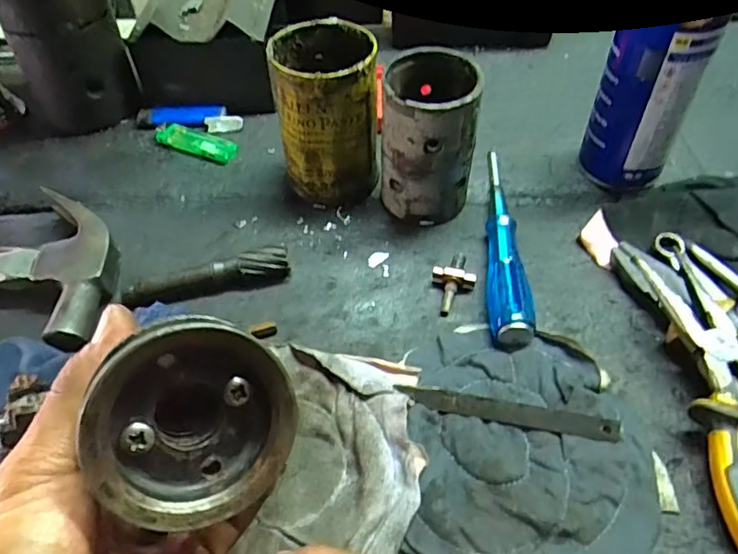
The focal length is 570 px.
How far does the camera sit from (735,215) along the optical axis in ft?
1.32

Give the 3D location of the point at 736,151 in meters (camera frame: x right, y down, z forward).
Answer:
(0.322, -0.110, 0.496)

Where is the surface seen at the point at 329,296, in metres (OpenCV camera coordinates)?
(-0.027, 0.014, 0.396)

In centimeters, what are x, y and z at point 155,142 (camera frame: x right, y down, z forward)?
(-19.3, -12.2, 51.4)

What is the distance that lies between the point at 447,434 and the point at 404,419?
0.092 ft

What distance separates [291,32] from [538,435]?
319mm

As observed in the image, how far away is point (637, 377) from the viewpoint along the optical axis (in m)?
0.34

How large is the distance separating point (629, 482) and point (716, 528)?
0.04 m

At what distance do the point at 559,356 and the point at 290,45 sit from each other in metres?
0.29

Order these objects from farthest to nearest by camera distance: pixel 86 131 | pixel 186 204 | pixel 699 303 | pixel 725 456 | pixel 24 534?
pixel 86 131 → pixel 186 204 → pixel 699 303 → pixel 725 456 → pixel 24 534

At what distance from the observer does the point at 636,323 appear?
36.7 cm

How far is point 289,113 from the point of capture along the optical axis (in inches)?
15.69

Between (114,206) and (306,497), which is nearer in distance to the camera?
(306,497)

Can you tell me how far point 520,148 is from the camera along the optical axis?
49.8cm

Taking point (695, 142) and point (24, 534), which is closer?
point (24, 534)

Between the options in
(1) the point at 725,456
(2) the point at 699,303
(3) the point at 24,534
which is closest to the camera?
(3) the point at 24,534

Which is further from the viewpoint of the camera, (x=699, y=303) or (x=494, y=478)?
(x=699, y=303)

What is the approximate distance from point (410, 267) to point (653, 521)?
213 millimetres

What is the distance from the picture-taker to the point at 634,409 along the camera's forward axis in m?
0.33

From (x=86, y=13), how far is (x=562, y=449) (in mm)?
486

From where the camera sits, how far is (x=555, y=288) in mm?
389

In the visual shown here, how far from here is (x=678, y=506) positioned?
0.29m

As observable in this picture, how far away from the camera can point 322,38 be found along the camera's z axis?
421 millimetres
